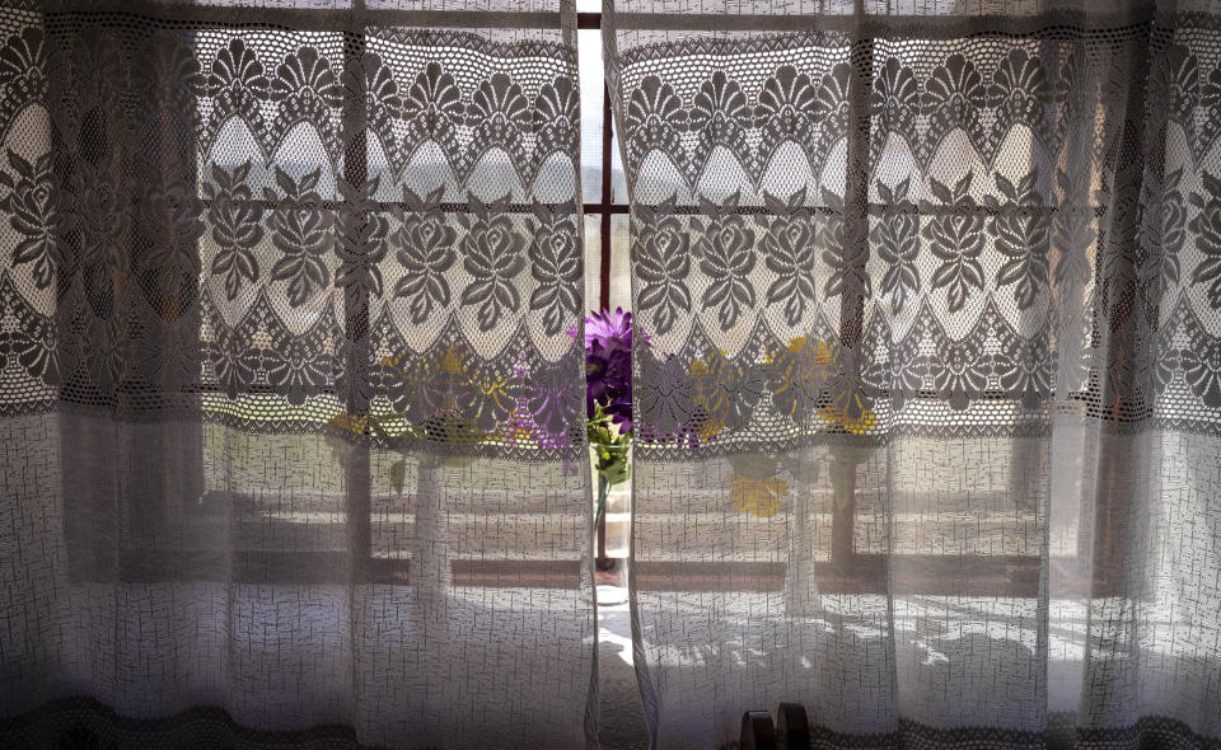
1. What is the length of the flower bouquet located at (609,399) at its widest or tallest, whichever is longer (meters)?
approximately 0.281 meters
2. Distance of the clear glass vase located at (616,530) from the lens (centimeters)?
approximately 159.9 centimeters
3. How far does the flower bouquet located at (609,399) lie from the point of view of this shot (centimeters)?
approximately 145.4 centimeters
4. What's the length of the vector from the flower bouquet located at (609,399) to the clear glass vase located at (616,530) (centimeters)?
approximately 23.9 centimeters
